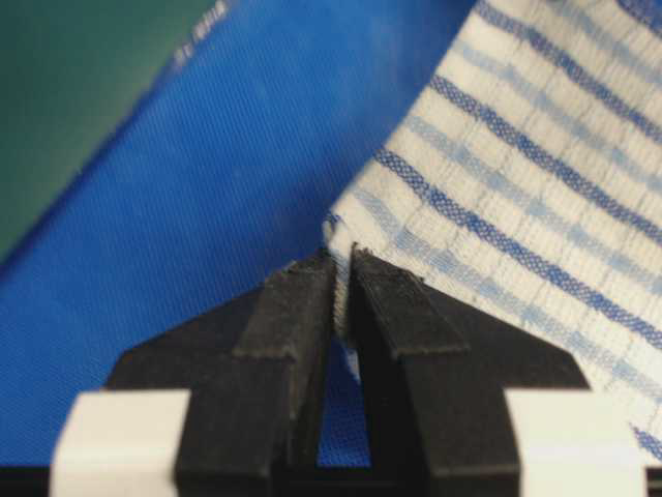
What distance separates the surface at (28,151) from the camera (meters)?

Approximately 0.197 meters.

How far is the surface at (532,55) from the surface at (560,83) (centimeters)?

Approximately 1.1 centimeters.

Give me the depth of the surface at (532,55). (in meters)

Approximately 0.190 meters.

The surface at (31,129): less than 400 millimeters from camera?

Yes.

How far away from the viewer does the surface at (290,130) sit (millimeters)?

Approximately 200 millimeters.

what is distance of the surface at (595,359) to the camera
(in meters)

Approximately 0.181 meters.

